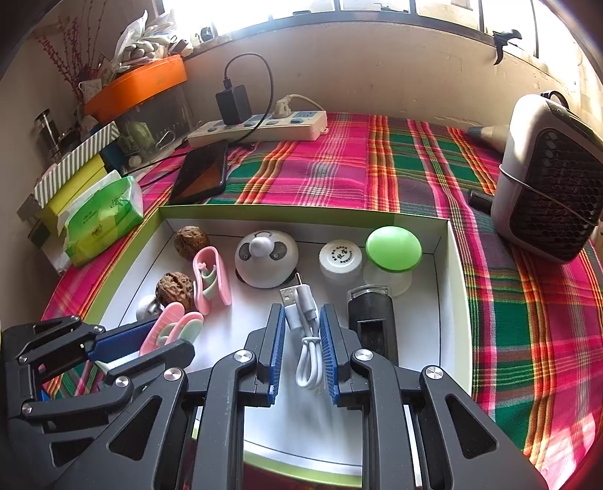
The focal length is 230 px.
Prompt: Which sits closer to the camera, the spot at pixel (207, 149) or the spot at pixel (412, 386), in this frame?
Response: the spot at pixel (412, 386)

Prompt: I'd like the distance from the camera to the spot at pixel (207, 144). Round it.
Response: 36 cm

Prompt: In terms of distance from the camera, does the spot at pixel (283, 393) exceed the spot at pixel (446, 156)? Answer yes or no.
Response: no

Prompt: How far does the camera sit from the spot at pixel (254, 267)? Round it.
Response: 15 cm

Prompt: The spot at pixel (130, 386) is how far from the camera? Round it.
Response: 7 cm

Prompt: If I drew a straight line from the spot at pixel (283, 393) to the spot at pixel (446, 156), how long would it be? Round it.
Response: 32 cm

